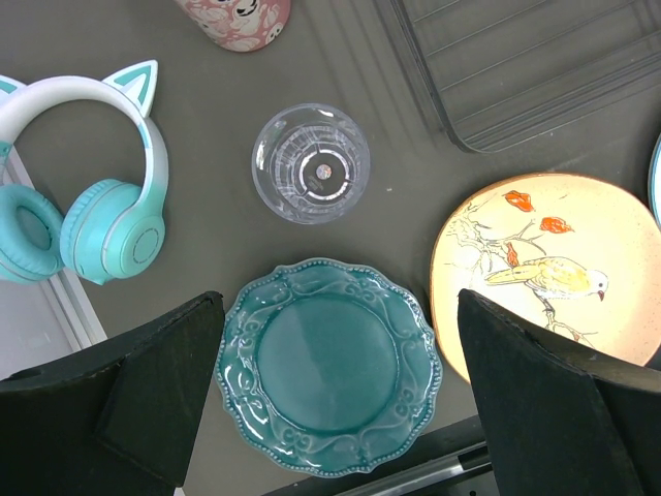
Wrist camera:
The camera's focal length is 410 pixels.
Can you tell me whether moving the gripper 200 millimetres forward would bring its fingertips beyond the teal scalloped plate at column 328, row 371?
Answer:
Yes.
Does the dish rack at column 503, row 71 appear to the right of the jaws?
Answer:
Yes.
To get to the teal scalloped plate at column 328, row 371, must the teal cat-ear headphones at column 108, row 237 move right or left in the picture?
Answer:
Right.
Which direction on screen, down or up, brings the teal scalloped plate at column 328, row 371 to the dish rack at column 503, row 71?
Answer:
Up.
